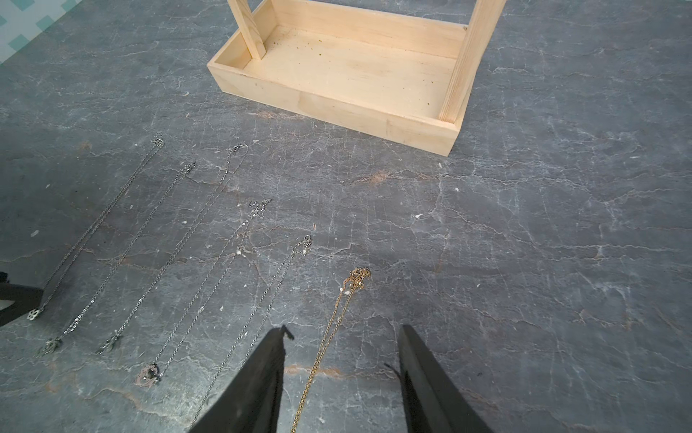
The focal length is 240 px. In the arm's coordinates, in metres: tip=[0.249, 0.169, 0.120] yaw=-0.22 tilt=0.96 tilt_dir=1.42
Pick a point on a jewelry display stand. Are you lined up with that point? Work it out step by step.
Jewelry display stand: at (337, 105)
Going straight down, the gripper lands at: (355, 349)
Offset right in the image: about -0.014 m
Offset up in the image: about 0.219 m
Image right, in the arm's axes = (cos(yaw), sin(yaw)) = (cos(-0.22), sin(-0.22)) = (0.976, -0.218)
Image up, in the arm's axes = (-sin(yaw), cos(yaw)) = (0.218, 0.976)
Move = offset right * image right + offset up * image up = -0.014 * (0.976, -0.218) + 0.219 * (0.218, 0.976) = (0.034, 0.217) m
Target = tip + move = (0.249, 0.169) + (0.034, 0.217) = (0.283, 0.386) m
Distance to move = sqrt(0.034^2 + 0.217^2) = 0.220 m
Lined up (within 0.02 m)? 0.220 >= 0.02, so no
